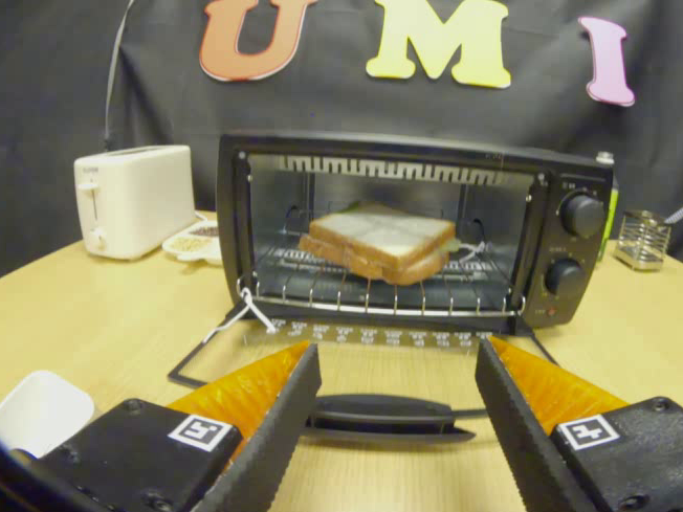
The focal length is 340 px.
Is distance camera to the white toaster seen at (132, 200) smaller than 20 cm?

No.

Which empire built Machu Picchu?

The Inca Empire

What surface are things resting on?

A light wooden table

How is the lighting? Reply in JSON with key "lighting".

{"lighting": "bright"}

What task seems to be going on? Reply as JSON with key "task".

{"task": "using a gripper to handle a sandwich in a toaster oven"}

